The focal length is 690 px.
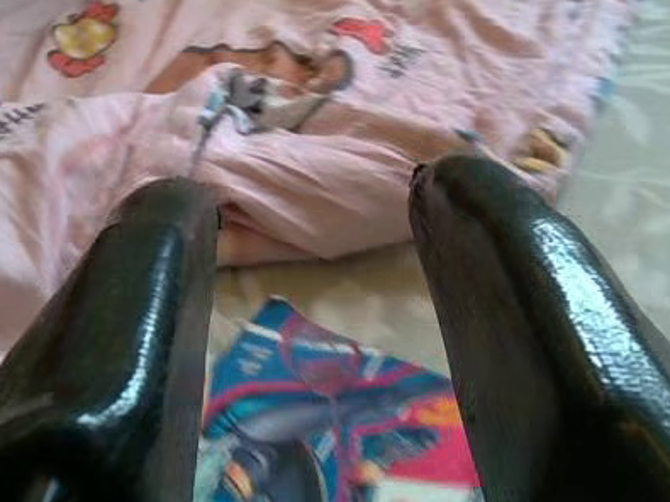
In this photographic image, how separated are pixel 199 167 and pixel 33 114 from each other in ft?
0.505

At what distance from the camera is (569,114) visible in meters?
0.488

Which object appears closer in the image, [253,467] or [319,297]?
[253,467]

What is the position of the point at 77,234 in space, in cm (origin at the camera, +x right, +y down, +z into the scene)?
(-14.7, -1.0, 38.0)

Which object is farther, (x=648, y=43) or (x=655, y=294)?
(x=648, y=43)

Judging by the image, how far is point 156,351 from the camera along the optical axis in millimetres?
62

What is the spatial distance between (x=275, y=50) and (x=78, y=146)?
0.228m

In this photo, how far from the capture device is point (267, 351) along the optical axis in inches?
13.98

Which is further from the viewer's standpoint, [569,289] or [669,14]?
[669,14]

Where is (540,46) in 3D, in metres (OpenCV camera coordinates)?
(0.170, -0.171, 0.558)

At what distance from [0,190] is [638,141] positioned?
0.430 meters

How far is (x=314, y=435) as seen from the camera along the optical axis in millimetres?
323

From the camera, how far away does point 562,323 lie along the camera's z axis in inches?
2.44

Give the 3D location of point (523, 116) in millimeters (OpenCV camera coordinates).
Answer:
(134, -97, 485)

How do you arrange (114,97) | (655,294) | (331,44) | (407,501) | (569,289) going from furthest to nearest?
(331,44) → (114,97) → (655,294) → (407,501) → (569,289)

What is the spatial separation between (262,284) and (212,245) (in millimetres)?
309

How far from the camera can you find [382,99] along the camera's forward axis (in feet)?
1.633

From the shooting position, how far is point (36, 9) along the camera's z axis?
2.191 feet

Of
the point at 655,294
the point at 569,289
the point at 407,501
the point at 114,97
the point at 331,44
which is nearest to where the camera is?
the point at 569,289

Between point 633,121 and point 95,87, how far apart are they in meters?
0.431

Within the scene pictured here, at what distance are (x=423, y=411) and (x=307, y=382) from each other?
2.29 inches

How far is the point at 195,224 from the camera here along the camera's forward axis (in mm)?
81

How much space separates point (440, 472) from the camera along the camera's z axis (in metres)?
0.308
